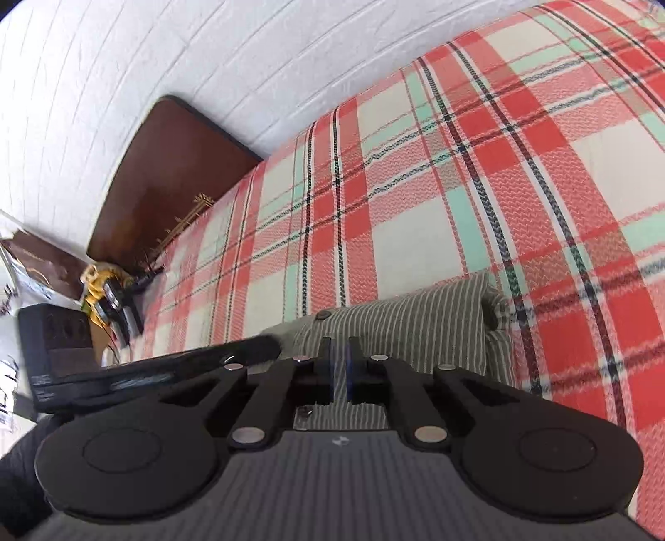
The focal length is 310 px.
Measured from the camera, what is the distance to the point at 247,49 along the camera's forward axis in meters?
0.38

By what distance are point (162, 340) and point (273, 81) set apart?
1.758 feet

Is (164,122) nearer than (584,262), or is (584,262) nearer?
(584,262)

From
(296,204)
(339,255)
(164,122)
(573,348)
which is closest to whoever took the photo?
(573,348)

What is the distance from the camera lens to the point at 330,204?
0.34 m

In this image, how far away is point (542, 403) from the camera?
0.06 metres

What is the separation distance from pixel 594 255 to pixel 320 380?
176mm

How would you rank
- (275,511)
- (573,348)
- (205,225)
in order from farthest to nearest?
(205,225), (573,348), (275,511)

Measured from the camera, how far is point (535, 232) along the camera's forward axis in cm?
17.9

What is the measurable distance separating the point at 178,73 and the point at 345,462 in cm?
58.1

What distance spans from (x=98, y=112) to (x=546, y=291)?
2.452 feet

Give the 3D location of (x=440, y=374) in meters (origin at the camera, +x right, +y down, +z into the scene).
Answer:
(0.029, 0.028, 0.083)

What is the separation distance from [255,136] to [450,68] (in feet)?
1.21

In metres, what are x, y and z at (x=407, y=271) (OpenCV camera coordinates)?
(0.056, -0.002, 0.243)

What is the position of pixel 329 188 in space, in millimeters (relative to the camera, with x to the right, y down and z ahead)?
(-8, -99, 357)

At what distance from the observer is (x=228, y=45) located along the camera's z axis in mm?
375

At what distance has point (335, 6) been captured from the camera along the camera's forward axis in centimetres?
32.6

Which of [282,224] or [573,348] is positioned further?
[282,224]

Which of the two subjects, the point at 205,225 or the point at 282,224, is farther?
the point at 205,225

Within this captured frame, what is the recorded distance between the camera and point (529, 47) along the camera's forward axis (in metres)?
0.22

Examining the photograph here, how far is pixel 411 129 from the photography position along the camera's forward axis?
30.1 centimetres

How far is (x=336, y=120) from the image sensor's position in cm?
40.9

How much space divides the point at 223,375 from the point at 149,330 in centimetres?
72.1
